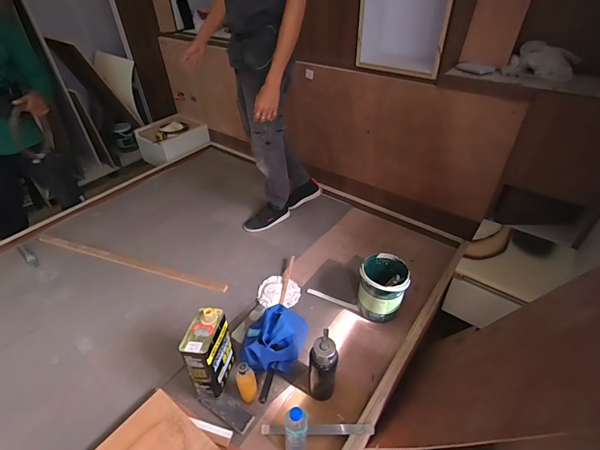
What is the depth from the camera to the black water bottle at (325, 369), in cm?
101.6
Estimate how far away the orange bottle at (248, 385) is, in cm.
102.0
